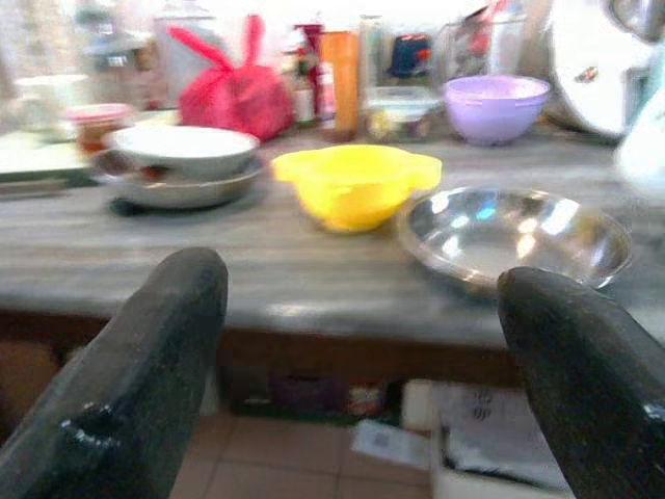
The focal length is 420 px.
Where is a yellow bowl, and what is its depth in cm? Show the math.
Position in the image: (351, 187)
Opposite edges: (296, 188), (431, 188)
Apparent size = 431 − 296 = 135 px
Real size ≈ 12.0 cm
Depth = focal length × real size / apparent size = 420 × 12.0 / 135 = 37.3 cm
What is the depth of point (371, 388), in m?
0.991
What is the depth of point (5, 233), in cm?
41.1
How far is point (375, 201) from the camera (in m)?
0.354
